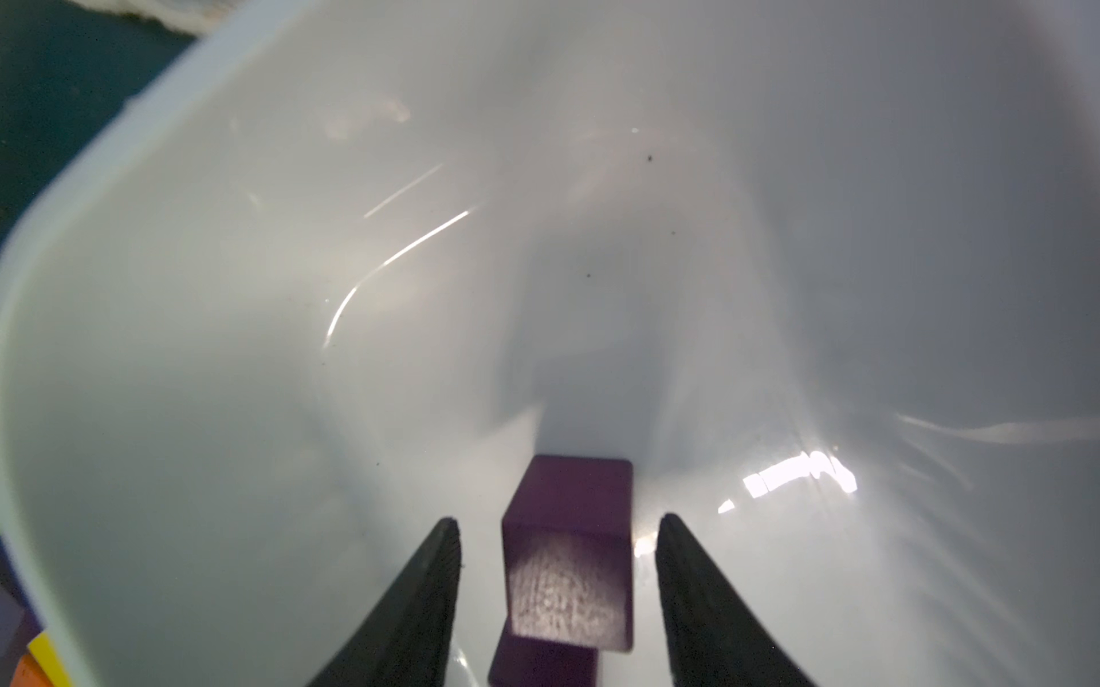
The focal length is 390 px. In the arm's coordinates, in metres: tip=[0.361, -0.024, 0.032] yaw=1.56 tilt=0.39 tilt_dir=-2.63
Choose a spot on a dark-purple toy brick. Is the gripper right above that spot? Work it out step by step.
Dark-purple toy brick: pixel (565, 536)
Spot straight below the gripper: (552, 543)
Offset right in the picture ~ 0.006 m
Offset up in the picture ~ 0.012 m
Picture right, in the arm's axes = (cos(yaw), sin(yaw)) = (cos(1.56), sin(1.56)) = (0.011, 1.000)
Picture up, in the arm's axes = (-sin(yaw), cos(yaw)) = (-1.000, 0.011)
Move = offset right * picture right + offset up * picture up = 0.006 * (0.011, 1.000) + 0.012 * (-1.000, 0.011) = (-0.012, 0.006) m
Goal = tip + move = (0.361, -0.024) + (-0.012, 0.006) = (0.349, -0.018) m
Distance to move = sqrt((-0.012)**2 + 0.006**2) = 0.013 m
Lined up (within 0.02 m)? 0.013 < 0.02, so yes
